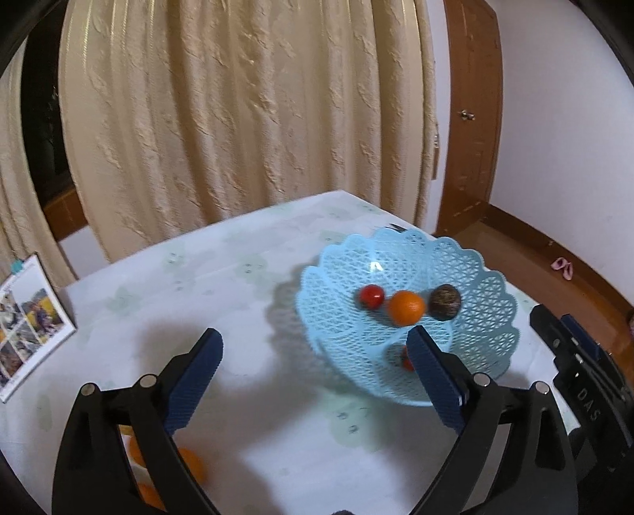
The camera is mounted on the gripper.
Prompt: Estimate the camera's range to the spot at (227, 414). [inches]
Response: 6.7

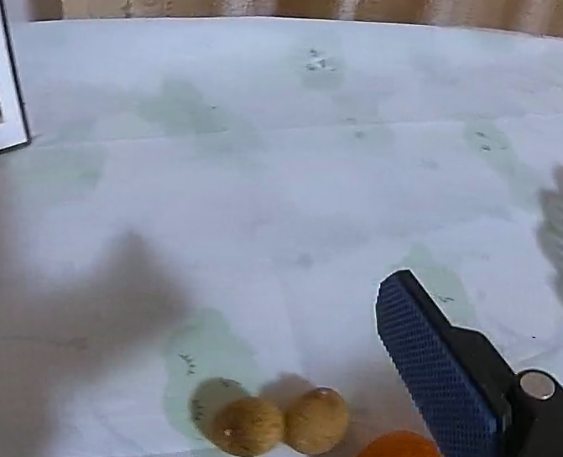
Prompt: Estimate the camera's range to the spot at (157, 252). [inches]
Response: 10.0

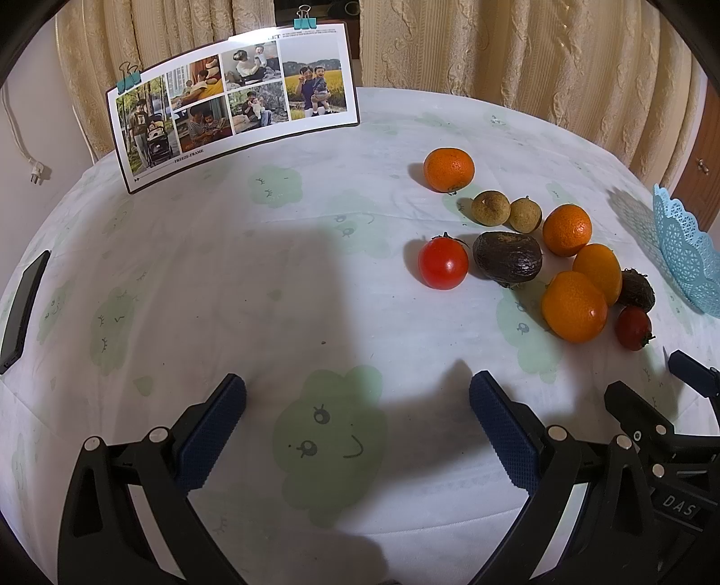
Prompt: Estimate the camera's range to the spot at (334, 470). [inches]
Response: 3.6

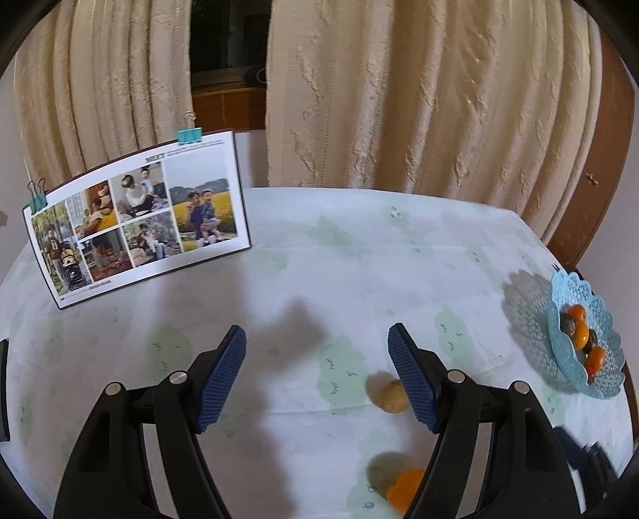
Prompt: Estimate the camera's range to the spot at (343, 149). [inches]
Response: 19.6

